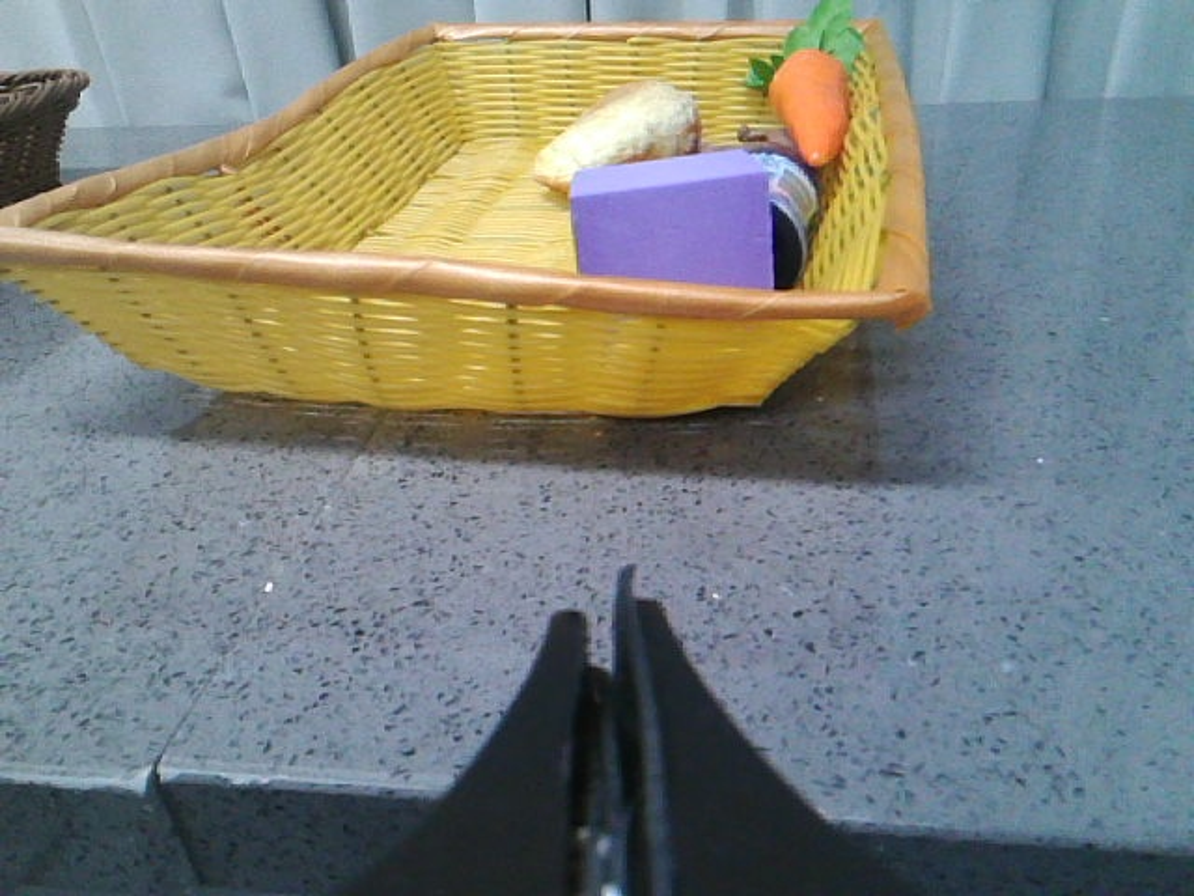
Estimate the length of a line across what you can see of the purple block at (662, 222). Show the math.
Real size ≈ 5.8 cm
Edges: (574, 226), (769, 218)
Apparent size = √((769 − 574)² + (226 − 218)²) = 195 px
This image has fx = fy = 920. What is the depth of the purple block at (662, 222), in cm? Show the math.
Distance = focal length × real size ÷ apparent size = 920 × 5.8 ÷ 195 = 27.4 cm
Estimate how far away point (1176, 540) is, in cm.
24.0
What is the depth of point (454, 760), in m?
0.19
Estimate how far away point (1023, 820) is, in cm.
17.4
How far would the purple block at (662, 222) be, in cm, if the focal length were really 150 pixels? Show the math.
Distance = focal length × real size ÷ apparent size = 150 × 5.8 ÷ 195 = 4.5 cm
